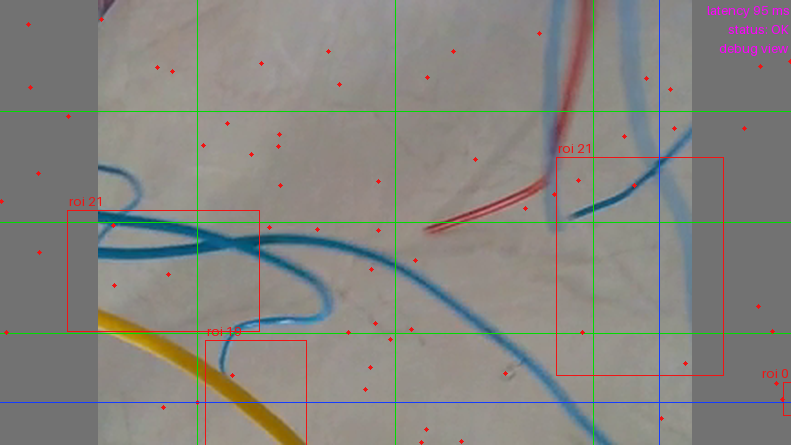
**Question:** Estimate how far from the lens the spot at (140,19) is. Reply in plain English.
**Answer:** 56.8 cm.

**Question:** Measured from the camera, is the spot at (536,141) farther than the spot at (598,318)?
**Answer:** Yes.

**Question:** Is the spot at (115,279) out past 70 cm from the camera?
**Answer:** No.

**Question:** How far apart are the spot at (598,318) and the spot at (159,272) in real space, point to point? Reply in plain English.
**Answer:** Around 24.9 cm.

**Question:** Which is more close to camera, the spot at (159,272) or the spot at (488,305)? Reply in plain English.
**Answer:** The spot at (488,305) is in front.

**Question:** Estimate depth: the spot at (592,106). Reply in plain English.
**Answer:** Depth: 29.1 cm.

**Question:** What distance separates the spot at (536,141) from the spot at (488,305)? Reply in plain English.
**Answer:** Somewhere around 7.2 cm.

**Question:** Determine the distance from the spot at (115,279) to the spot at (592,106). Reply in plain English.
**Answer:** My estimate is 28.2 cm.

